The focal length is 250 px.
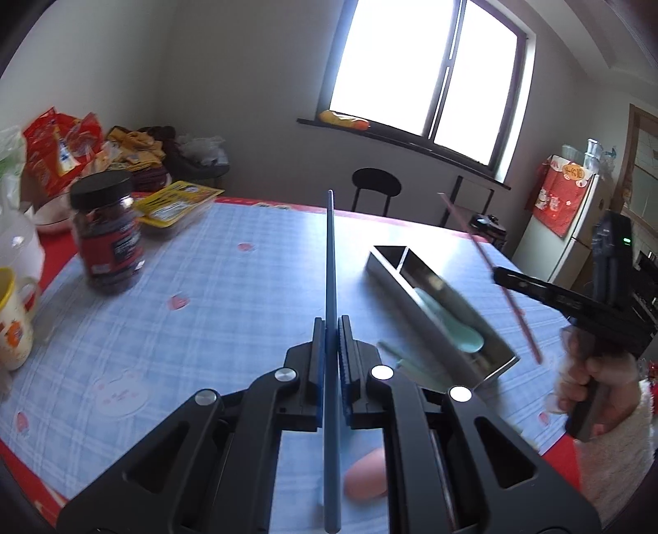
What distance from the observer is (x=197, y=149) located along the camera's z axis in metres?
0.872

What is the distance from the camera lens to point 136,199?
0.465 metres

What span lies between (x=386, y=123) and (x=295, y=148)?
0.580 metres

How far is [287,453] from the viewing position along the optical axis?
16.1 centimetres

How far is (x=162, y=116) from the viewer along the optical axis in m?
0.917

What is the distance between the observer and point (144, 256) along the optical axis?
317 millimetres

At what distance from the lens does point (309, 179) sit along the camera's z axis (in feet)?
4.168

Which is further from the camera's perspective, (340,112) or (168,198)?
(340,112)

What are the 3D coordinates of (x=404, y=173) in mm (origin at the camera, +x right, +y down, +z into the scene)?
(437, -519, 1354)

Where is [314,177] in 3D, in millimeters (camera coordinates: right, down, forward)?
(-74, -452, 1271)

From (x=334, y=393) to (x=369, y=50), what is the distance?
1.567 meters

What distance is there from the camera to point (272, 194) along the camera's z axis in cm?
127.6

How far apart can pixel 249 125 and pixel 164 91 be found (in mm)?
525

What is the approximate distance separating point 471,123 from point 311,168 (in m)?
1.189

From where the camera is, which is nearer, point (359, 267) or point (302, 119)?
point (359, 267)

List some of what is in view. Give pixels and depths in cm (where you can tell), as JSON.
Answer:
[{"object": "pink chopstick", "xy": [476, 242]}, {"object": "green spoon", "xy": [452, 329]}, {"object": "blue chopstick", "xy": [330, 263], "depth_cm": 15.9}, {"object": "steel utensil tray", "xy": [411, 284]}, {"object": "dark jar", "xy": [109, 238]}, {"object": "pink spoon", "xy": [366, 477], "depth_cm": 14.1}]

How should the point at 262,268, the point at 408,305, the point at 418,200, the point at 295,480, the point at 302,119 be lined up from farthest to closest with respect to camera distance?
the point at 418,200 → the point at 302,119 → the point at 262,268 → the point at 408,305 → the point at 295,480

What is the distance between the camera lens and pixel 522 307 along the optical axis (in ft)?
1.436
